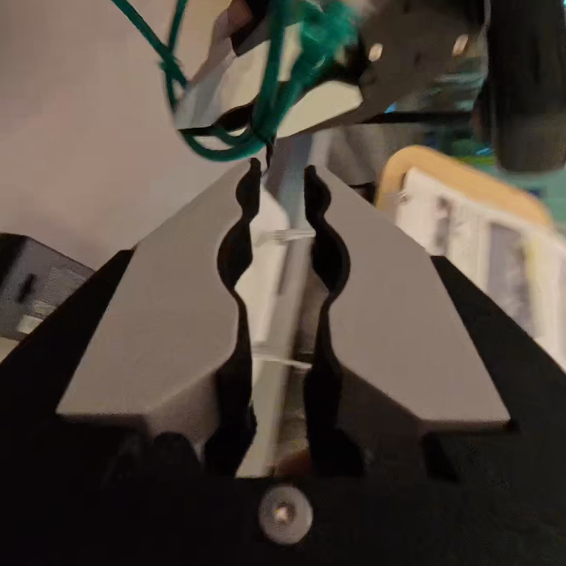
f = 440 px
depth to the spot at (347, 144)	314.1cm
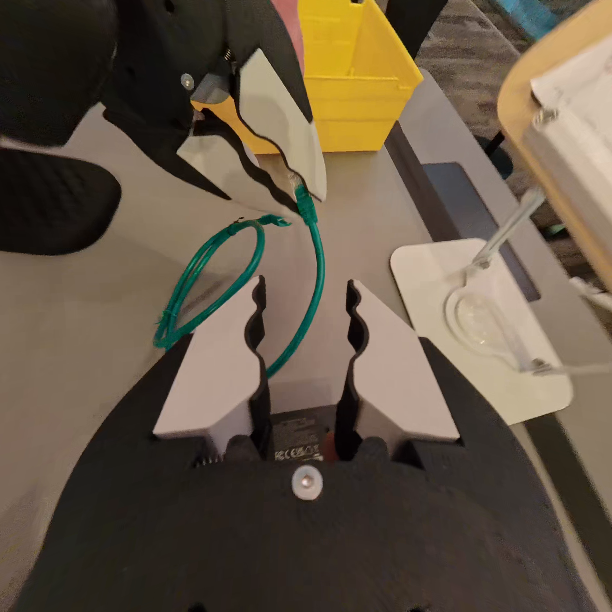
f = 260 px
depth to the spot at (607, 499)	25.8cm
